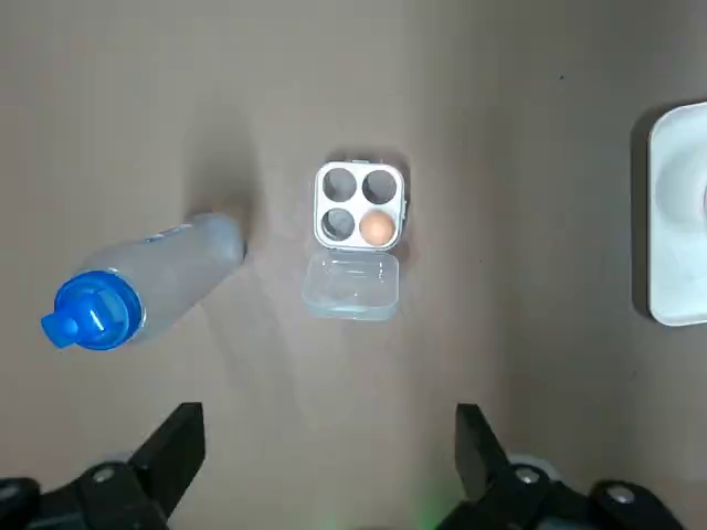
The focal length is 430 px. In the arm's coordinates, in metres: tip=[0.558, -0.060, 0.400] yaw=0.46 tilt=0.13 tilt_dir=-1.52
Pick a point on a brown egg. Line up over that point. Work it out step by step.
Brown egg: at (377, 225)
Going straight down, the gripper lands at: (369, 240)
Offset right in the image ≈ 0.010 m
Offset up in the image ≈ 0.017 m
Image right, in the arm's axes = (cos(yaw), sin(yaw)) = (cos(0.46), sin(0.46)) = (0.896, 0.444)
Image up, in the arm's axes = (-sin(yaw), cos(yaw)) = (-0.444, 0.896)
Move = offset right * image right + offset up * image up = 0.010 * (0.896, 0.444) + 0.017 * (-0.444, 0.896) = (0.001, 0.020) m
Target = tip + move = (0.558, -0.060) + (0.001, 0.020) = (0.559, -0.040) m
Length of the move = sqrt(0.001^2 + 0.020^2) = 0.02002 m
Lined up before the move (within 0.02 m)? 0.02002 >= 0.02, so no
